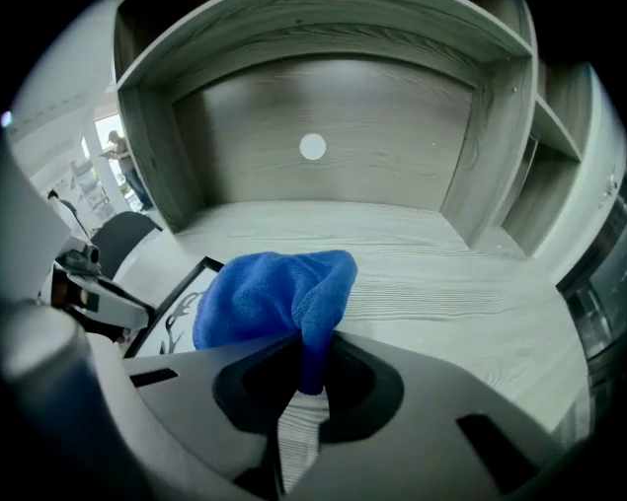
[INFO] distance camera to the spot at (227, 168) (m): 0.292
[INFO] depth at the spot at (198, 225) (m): 0.284
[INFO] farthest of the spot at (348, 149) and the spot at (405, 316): spot at (348, 149)
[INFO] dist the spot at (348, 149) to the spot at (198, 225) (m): 0.350
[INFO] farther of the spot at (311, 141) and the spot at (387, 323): spot at (311, 141)
